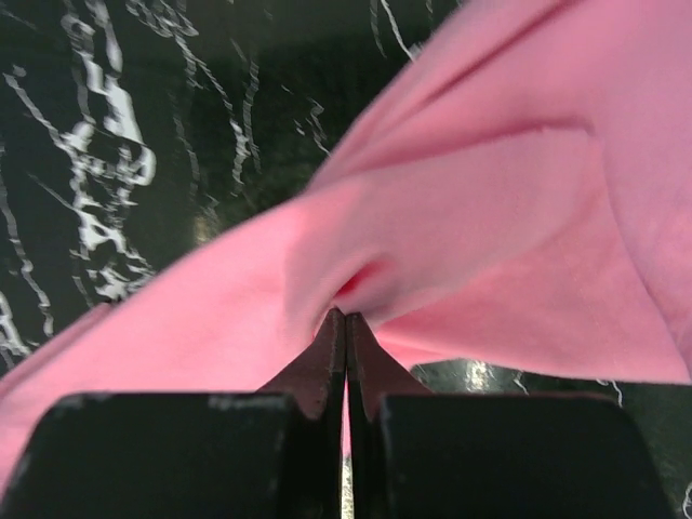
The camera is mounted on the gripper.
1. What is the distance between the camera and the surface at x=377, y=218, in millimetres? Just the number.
166
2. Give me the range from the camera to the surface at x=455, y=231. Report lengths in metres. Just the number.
0.161
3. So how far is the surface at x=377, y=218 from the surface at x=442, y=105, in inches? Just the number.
1.9
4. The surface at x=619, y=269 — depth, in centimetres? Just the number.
16.7
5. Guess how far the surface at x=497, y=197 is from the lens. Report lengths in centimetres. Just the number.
15.7
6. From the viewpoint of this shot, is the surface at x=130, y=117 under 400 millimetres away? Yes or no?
yes
